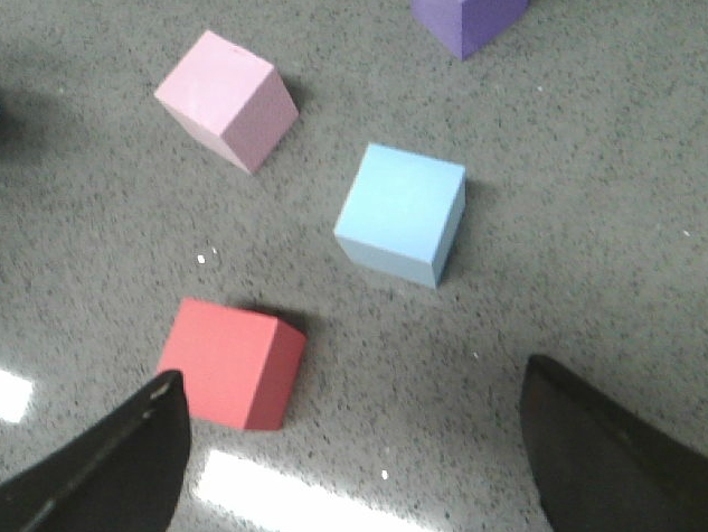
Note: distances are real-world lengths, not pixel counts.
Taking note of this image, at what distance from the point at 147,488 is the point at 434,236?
0.229m

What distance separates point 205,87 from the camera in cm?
35.9

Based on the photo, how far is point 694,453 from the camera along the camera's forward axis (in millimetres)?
78

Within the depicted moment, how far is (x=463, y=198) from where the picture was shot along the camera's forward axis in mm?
345

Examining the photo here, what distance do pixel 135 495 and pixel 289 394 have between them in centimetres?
26.6

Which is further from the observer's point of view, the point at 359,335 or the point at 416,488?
the point at 359,335

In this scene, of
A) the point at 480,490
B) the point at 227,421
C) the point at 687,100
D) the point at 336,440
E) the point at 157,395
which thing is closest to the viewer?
the point at 157,395

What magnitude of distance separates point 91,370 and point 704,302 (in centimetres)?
39.2

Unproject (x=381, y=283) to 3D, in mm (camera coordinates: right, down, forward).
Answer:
(18, 12, 362)

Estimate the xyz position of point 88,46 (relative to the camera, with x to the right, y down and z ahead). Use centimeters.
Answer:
(-22.6, -18.7, 46.9)

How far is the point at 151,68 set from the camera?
45.0 centimetres

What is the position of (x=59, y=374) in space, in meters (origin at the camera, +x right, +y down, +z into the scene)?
(-0.204, 0.075, 0.386)

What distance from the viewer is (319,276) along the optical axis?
1.220 ft

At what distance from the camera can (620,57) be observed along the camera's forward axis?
0.380 meters

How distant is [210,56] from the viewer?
0.366m

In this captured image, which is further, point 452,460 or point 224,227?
point 224,227

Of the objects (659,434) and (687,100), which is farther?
(687,100)

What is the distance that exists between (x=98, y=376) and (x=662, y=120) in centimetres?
41.3

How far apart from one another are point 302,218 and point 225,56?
11.9 centimetres

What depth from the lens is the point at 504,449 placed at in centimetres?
32.2

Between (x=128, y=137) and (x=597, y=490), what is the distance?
0.431 meters

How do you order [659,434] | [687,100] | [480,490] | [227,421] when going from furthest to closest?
1. [687,100]
2. [480,490]
3. [227,421]
4. [659,434]

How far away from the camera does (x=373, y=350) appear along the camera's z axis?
1.152 ft
